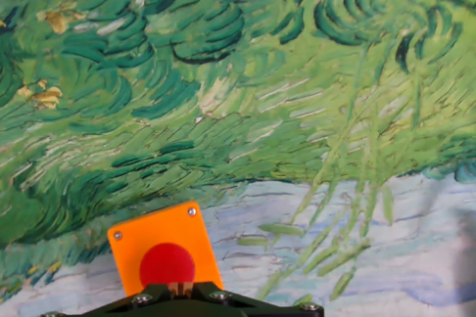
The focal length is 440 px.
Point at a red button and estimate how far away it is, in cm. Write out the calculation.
Position in the image: (167, 267)
Edge pixels: (140, 266), (192, 260)
Span in the image = sqrt((192 - 140)^2 + (266 - 260)^2) = 52 px
Physical span: about 3.7 cm
Depth = focal length * physical span / span in the image = 440 * 3.7 / 52 = 31.3 cm
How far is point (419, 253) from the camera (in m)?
0.400
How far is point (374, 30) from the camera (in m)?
0.402
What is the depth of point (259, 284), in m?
0.399
